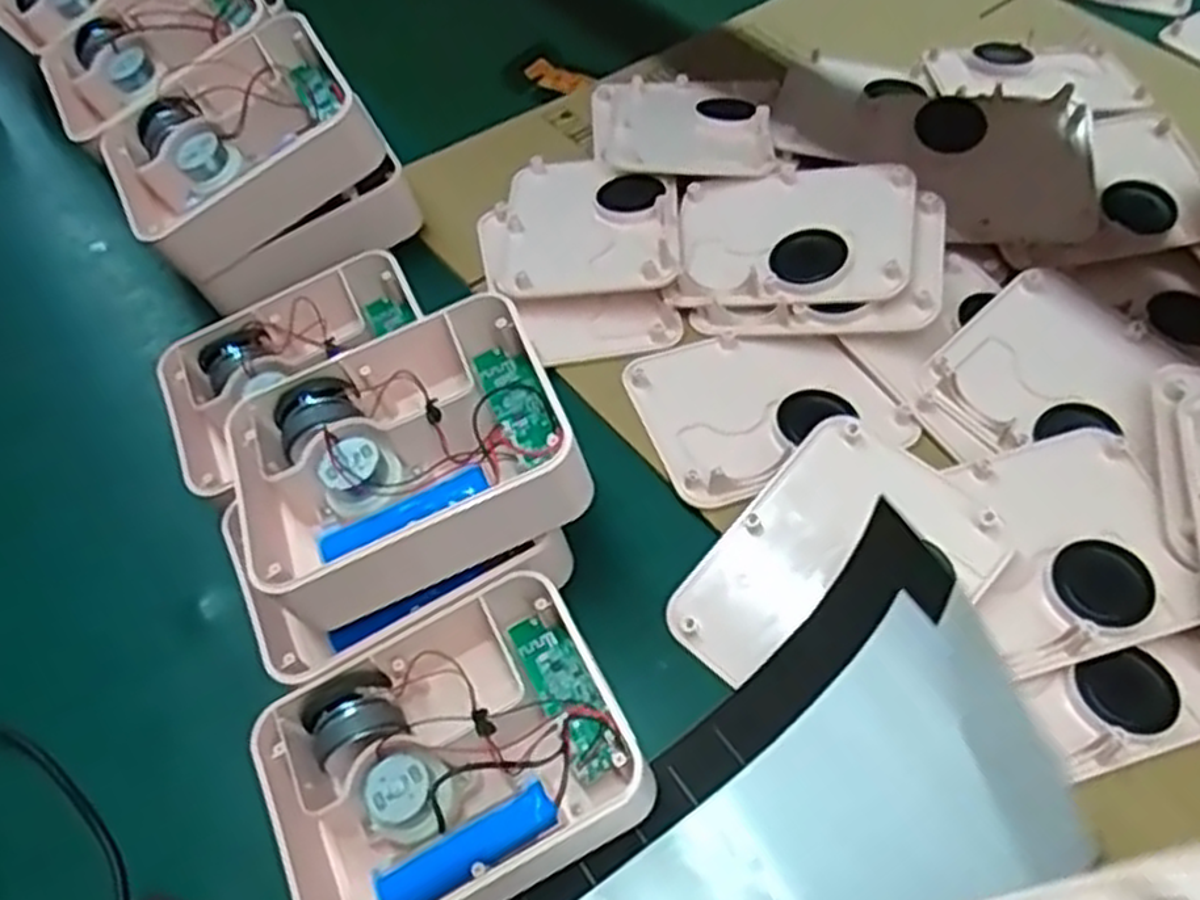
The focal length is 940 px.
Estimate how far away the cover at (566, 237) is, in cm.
53.4
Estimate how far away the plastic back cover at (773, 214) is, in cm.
50.6
